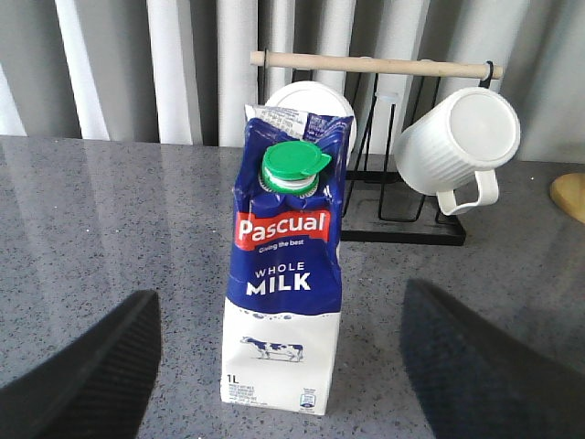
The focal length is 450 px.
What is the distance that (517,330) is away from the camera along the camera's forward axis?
1.285 ft

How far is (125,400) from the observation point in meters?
0.09

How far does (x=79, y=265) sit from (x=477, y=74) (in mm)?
418

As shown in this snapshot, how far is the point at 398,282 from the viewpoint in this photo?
16.87 inches

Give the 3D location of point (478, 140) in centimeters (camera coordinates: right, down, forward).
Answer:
(15.8, -5.1, 38.5)

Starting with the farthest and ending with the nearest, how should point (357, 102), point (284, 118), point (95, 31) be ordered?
point (357, 102) > point (95, 31) > point (284, 118)

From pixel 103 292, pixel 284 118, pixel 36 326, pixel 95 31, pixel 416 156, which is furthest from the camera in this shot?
pixel 95 31

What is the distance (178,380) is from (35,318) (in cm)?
13.6

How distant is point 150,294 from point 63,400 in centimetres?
3.5

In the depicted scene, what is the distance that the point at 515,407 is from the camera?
68 millimetres

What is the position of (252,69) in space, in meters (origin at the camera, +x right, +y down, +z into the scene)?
(-0.051, -0.165, 0.566)

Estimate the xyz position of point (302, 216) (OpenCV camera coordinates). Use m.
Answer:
(0.005, 0.009, 0.229)

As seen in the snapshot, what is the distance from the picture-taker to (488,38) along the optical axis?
560 mm

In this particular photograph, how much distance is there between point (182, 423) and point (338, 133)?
0.22 meters

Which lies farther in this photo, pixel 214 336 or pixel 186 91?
pixel 186 91

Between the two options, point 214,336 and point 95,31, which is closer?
point 214,336

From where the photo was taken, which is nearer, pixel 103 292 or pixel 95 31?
pixel 103 292

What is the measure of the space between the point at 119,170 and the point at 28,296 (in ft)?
0.69

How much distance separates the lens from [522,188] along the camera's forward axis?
0.60 metres

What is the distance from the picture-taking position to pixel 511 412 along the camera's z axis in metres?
0.07

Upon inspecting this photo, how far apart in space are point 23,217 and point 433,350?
1.609 ft

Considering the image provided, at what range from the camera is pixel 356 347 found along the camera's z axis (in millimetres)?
365

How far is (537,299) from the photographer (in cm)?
42.6
